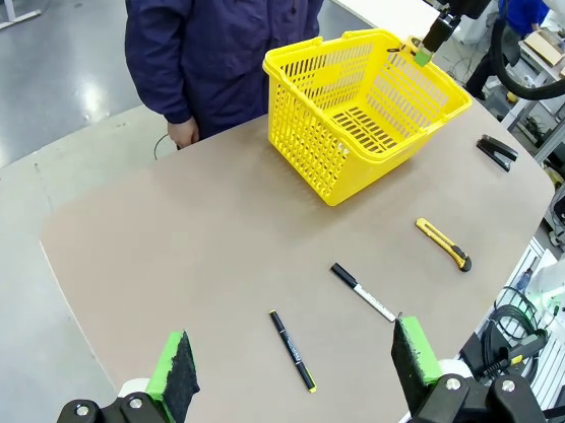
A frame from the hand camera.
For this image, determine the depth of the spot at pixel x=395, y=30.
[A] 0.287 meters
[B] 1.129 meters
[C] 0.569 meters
[B] 1.129 meters

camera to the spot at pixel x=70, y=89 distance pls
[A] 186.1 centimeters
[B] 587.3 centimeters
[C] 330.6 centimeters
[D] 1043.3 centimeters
[A] 186.1 centimeters

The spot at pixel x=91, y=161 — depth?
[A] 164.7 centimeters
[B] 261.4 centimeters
[A] 164.7 centimeters

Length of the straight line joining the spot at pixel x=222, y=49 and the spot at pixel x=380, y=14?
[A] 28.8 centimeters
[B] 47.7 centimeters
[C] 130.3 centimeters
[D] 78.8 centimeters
[D] 78.8 centimeters

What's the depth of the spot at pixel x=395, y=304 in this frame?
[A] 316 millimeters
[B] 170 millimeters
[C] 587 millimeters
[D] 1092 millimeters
[C] 587 millimeters

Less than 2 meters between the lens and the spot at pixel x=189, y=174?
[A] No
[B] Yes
[B] Yes

